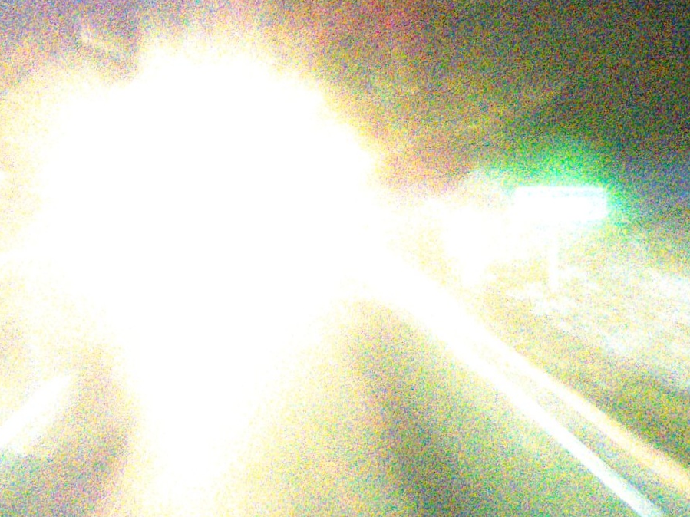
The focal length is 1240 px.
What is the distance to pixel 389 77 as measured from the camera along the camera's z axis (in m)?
66.0

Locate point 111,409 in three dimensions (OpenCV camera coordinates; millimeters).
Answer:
(-1574, 970, 8375)

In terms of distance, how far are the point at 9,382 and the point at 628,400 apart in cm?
454

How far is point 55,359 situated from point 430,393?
3.40 m

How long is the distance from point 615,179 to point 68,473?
10389mm

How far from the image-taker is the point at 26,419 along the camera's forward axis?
26.3 ft

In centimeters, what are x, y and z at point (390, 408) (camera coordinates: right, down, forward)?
(30, 97, 847)

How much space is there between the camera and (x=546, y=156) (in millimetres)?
15649

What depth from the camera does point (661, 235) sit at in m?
15.4

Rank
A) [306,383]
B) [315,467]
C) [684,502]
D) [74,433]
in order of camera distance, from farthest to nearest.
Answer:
[306,383] > [74,433] > [315,467] > [684,502]

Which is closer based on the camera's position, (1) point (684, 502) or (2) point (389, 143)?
(1) point (684, 502)

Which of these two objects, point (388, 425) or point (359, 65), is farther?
point (359, 65)

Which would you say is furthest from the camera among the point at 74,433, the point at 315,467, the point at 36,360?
the point at 36,360

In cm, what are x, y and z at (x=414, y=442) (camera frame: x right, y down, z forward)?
(41, 103, 739)

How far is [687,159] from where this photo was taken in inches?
704

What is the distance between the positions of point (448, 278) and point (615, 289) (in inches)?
121

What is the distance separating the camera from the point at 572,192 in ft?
51.1

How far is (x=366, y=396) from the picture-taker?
880 cm

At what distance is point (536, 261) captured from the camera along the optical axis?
15.7 metres

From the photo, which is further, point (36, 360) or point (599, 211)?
point (599, 211)

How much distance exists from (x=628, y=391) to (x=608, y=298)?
6.69 metres

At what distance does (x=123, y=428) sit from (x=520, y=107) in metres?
9.09

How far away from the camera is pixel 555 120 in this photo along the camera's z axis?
51.1 ft
